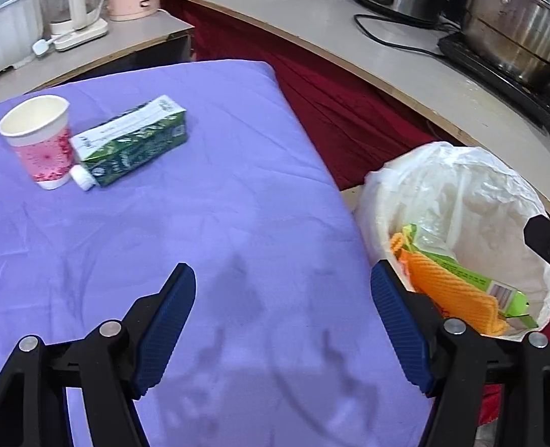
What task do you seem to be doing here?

You seem to be clearing items off the table and putting them in the bin.

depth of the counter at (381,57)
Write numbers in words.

four hundred forty-seven millimetres

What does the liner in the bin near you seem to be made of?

Thin white plastic

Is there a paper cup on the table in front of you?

Yes, there is a white and pink paper cup on the table.

